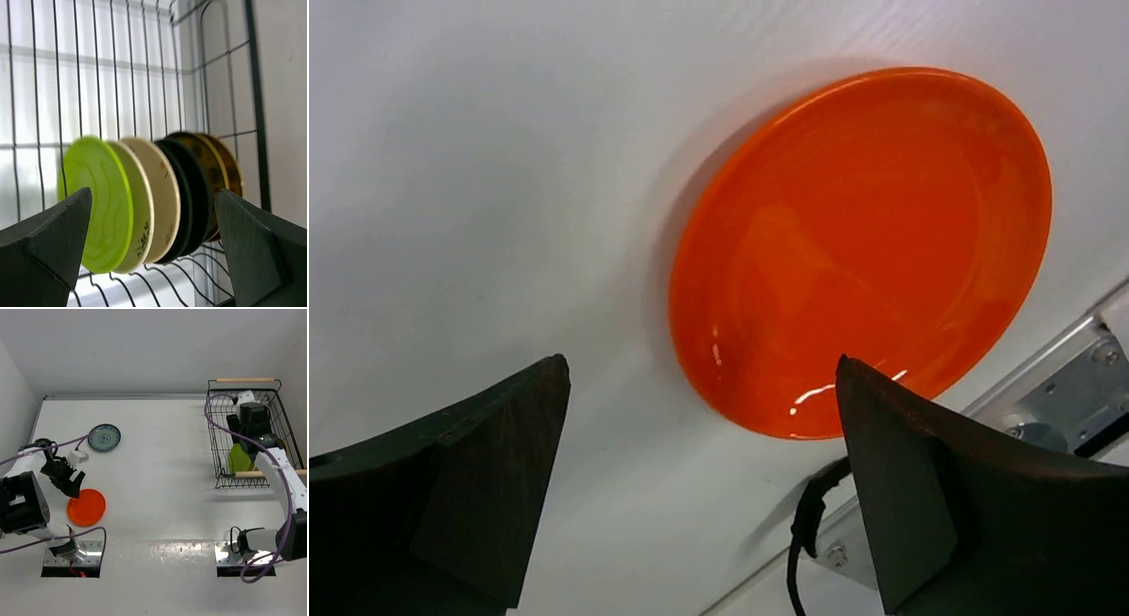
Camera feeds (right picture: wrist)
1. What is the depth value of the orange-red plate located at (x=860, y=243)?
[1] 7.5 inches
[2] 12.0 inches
1
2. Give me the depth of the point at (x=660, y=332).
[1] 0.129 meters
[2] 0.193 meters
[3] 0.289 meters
2
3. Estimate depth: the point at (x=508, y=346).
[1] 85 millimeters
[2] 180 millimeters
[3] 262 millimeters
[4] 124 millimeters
2
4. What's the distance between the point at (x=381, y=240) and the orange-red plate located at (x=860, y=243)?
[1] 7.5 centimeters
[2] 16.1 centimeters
2
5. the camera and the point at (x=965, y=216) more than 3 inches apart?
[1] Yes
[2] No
1
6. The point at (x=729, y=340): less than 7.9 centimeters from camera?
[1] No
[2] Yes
1
